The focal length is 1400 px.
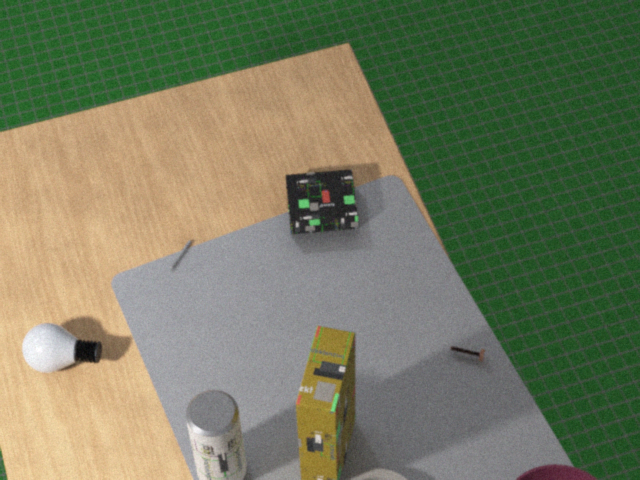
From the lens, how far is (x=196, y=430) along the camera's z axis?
1.383m

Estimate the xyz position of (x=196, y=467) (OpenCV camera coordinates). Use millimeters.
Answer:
(-130, 240, 1473)

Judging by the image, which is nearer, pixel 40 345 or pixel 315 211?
pixel 40 345

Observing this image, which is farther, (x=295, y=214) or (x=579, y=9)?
(x=579, y=9)

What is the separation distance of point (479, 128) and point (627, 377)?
0.636 meters

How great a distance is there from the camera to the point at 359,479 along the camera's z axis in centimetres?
146.6

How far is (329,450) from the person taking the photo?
1.401 metres

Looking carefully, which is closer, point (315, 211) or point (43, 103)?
point (315, 211)

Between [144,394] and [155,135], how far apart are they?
0.374 meters

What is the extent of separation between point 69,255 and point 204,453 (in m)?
0.371

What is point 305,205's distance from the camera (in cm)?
166.9

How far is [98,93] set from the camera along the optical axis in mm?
2966

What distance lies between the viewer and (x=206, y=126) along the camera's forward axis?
1781mm

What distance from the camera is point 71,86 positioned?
2979mm

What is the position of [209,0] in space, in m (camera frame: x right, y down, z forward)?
(-0.247, -0.535, 3.118)

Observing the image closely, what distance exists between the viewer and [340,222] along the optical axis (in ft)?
5.470

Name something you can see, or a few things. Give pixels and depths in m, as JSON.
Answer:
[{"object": "box", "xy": [321, 201], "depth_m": 1.672}]

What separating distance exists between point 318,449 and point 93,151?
1.830 feet
